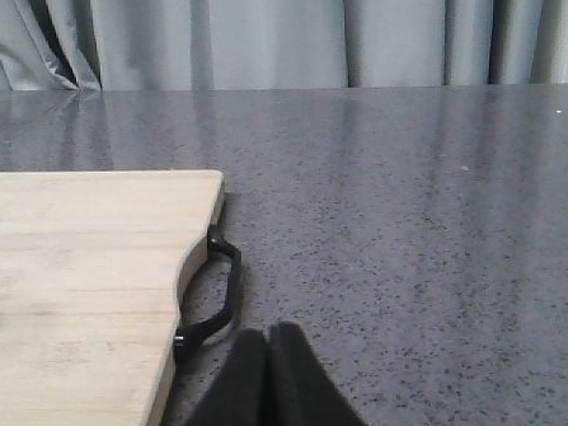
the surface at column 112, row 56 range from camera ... 71.9 centimetres.
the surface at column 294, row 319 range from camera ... 29.4 centimetres.
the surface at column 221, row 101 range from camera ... 68.6 centimetres.
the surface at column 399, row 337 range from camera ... 28.0 centimetres.
